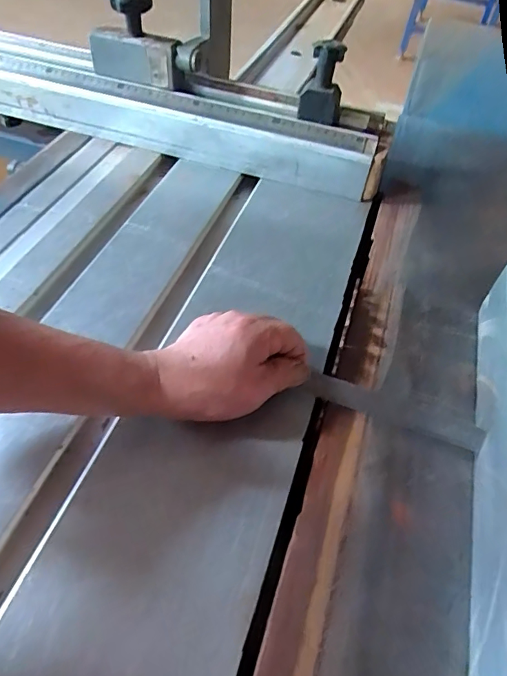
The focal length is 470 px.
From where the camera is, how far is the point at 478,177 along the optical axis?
635mm

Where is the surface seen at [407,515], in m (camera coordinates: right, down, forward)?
(0.107, 0.123, 0.325)

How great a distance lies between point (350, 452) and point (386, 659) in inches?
5.08

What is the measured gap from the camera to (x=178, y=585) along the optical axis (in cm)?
28.9

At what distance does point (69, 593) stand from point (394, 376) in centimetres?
28.9

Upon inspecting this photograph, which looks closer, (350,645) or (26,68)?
(350,645)

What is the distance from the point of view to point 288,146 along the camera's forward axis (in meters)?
0.549

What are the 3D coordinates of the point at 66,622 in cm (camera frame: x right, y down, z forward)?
(-10.9, 16.6, 27.3)

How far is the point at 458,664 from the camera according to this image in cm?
27.1

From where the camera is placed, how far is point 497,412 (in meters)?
0.341

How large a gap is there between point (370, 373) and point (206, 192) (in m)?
0.301

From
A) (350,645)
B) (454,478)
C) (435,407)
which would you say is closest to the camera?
(350,645)

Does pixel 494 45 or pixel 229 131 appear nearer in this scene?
pixel 229 131

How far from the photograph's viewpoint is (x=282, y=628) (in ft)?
0.908

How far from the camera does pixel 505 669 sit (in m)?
0.232

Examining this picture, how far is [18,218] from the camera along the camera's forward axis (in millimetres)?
504

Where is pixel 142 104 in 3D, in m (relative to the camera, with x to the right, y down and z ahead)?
(-0.136, -0.286, 0.574)

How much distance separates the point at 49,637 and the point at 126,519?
0.074m

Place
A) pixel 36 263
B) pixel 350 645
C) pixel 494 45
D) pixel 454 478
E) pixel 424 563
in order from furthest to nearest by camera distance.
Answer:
pixel 494 45 → pixel 36 263 → pixel 454 478 → pixel 424 563 → pixel 350 645

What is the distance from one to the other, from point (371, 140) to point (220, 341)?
349 millimetres

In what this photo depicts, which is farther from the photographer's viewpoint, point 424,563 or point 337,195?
point 337,195

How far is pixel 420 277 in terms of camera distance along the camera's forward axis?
1.618 feet

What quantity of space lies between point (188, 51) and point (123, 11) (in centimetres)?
8.0
